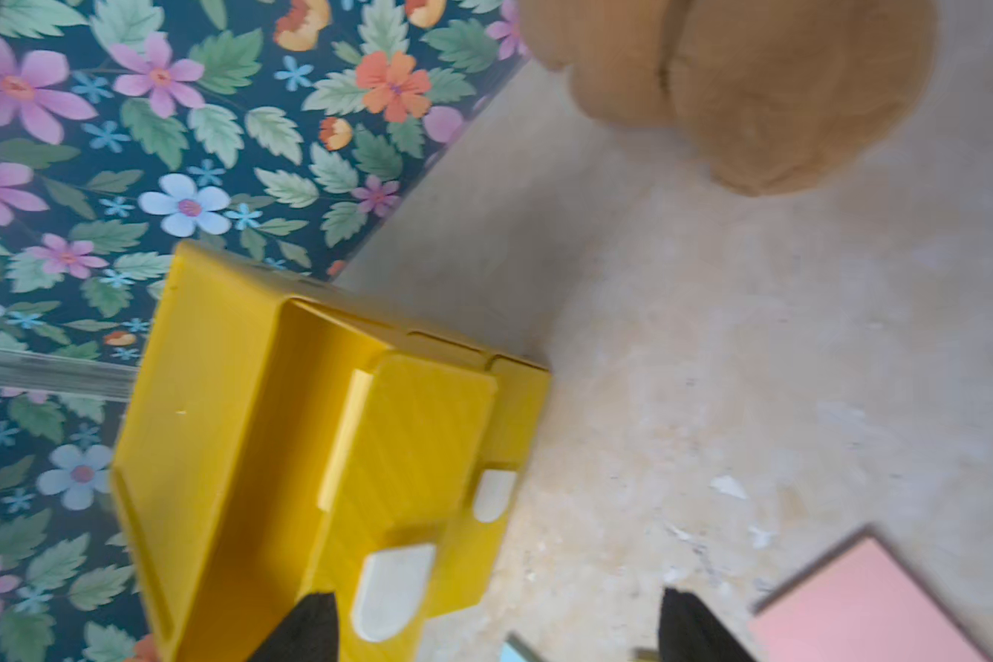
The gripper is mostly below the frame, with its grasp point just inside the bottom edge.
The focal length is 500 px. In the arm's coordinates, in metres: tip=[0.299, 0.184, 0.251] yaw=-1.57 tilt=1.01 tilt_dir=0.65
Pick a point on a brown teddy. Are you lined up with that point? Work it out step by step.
Brown teddy: at (734, 39)
Where the gripper would land, going straight down: (803, 540)
Offset right in the image ~ 0.025 m (as if seen from straight overhead; perspective puts the point's pixel left of the landing spot)
Offset up in the image ~ 0.214 m
Image right, in the arm's axes = (cos(yaw), sin(yaw)) = (cos(-1.57), sin(-1.57)) = (0.001, -1.000)
Image up, in the arm's axes = (-sin(yaw), cos(yaw)) = (1.000, 0.001)
Move = offset right * image right + offset up * image up = 0.025 * (0.001, -1.000) + 0.214 * (1.000, 0.001) = (0.214, -0.025) m
Target = tip + move = (0.299, 0.184) + (0.214, -0.025) = (0.513, 0.159) m
Length of the move = sqrt(0.214**2 + (-0.025)**2) = 0.215 m
Lined up (within 0.02 m)? 0.215 >= 0.02, so no
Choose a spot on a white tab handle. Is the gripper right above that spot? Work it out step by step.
White tab handle: at (391, 587)
Where the gripper would land, going straight down: (803, 540)
Offset right in the image ~ -0.109 m
Offset up in the image ~ -0.014 m
Image right, in the arm's axes = (cos(yaw), sin(yaw)) = (cos(-1.57), sin(-1.57)) = (0.001, -1.000)
Image up, in the arm's axes = (-sin(yaw), cos(yaw)) = (1.000, 0.001)
Move = offset right * image right + offset up * image up = -0.109 * (0.001, -1.000) + (-0.014) * (1.000, 0.001) = (-0.014, 0.109) m
Target = tip + move = (0.299, 0.184) + (-0.014, 0.109) = (0.285, 0.293) m
Length of the move = sqrt((-0.014)**2 + 0.109**2) = 0.110 m
Lined up (within 0.02 m)? 0.110 >= 0.02, so no
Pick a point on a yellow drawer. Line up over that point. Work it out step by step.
Yellow drawer: at (209, 443)
Where the gripper would land, going straight down: (803, 540)
Offset right in the image ~ -0.219 m
Offset up in the image ~ 0.043 m
Image right, in the arm's axes = (cos(yaw), sin(yaw)) = (cos(-1.57), sin(-1.57)) = (0.001, -1.000)
Image up, in the arm's axes = (-sin(yaw), cos(yaw)) = (1.000, 0.001)
Move = offset right * image right + offset up * image up = -0.219 * (0.001, -1.000) + 0.043 * (1.000, 0.001) = (0.043, 0.219) m
Target = tip + move = (0.299, 0.184) + (0.043, 0.219) = (0.342, 0.403) m
Length of the move = sqrt(0.043**2 + 0.219**2) = 0.223 m
Lined up before the move (within 0.02 m)? 0.223 >= 0.02, so no
